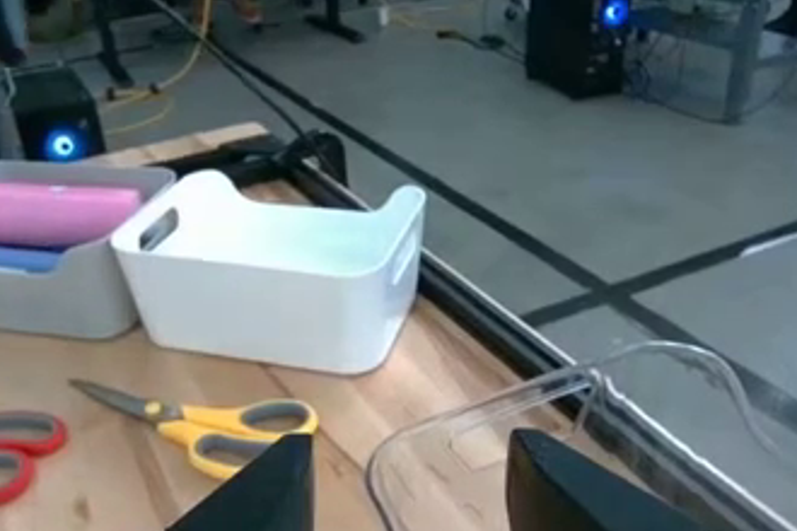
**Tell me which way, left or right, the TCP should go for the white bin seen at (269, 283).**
Left.

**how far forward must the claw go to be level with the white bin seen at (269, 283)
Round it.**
15in.

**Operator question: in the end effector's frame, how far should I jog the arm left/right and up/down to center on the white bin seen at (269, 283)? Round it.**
3in to the left, 3in down.

